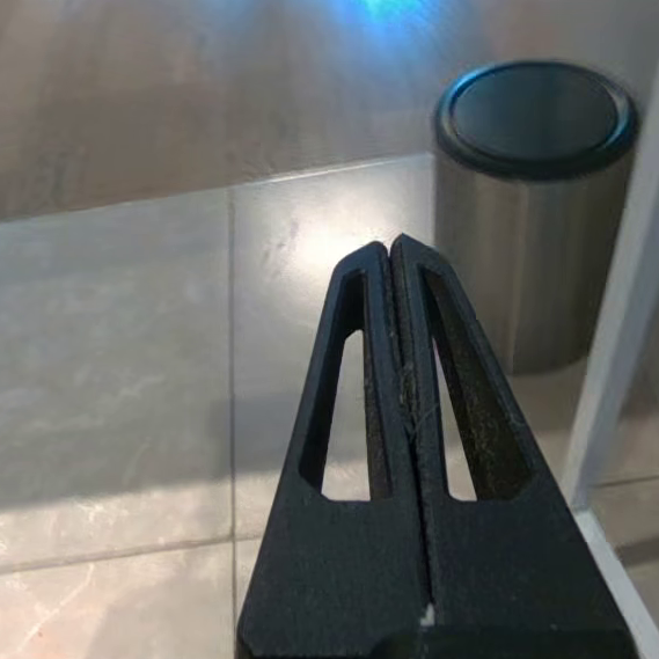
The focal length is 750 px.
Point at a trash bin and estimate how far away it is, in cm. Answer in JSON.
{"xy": [536, 116], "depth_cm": 74.5}
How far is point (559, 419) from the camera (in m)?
0.845
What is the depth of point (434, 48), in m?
1.365
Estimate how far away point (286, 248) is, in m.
1.070
